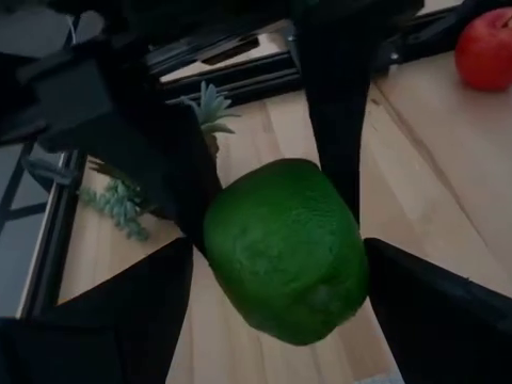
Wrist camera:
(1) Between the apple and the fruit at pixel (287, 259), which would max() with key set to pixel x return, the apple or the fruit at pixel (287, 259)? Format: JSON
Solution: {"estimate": "the apple"}
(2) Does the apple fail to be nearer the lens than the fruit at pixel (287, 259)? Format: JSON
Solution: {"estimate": "yes"}
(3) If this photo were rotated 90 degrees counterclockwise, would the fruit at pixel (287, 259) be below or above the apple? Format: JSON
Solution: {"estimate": "below"}
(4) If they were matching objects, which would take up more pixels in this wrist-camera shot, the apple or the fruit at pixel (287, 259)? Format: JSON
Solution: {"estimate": "the fruit"}
